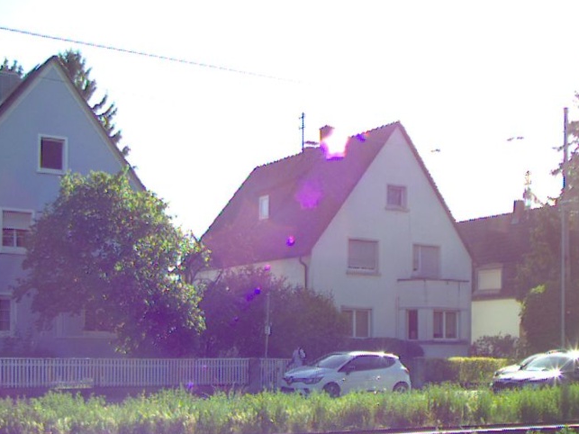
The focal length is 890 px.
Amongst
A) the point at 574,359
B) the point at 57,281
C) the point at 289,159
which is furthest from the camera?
the point at 289,159

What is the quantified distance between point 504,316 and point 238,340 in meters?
19.0

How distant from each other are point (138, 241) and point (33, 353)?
5.10 meters

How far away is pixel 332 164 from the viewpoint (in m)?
41.0

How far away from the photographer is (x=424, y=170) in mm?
41104

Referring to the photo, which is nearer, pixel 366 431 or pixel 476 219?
pixel 366 431

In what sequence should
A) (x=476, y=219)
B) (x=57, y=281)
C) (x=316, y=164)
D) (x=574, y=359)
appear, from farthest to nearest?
(x=476, y=219) > (x=316, y=164) > (x=57, y=281) > (x=574, y=359)

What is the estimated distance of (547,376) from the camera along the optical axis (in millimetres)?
22503

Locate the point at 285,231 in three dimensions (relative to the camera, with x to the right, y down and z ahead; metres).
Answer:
(-0.23, 0.67, 38.97)

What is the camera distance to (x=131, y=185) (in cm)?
3274

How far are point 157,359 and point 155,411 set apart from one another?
12.5 metres

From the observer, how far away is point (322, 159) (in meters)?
42.5

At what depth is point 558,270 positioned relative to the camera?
36997 mm

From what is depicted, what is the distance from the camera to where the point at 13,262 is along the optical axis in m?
29.8

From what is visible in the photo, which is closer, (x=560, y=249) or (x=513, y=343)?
(x=560, y=249)

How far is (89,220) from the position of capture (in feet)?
96.5

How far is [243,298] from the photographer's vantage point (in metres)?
31.9

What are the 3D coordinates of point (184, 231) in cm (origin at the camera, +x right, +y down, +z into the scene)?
(-348, 49, 2891)

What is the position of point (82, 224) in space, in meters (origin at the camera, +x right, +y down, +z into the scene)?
(-6.51, 0.23, 27.52)

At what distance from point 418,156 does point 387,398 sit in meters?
25.3

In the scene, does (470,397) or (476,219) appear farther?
(476,219)

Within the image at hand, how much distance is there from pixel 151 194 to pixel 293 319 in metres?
6.15

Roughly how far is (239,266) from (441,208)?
1196 cm
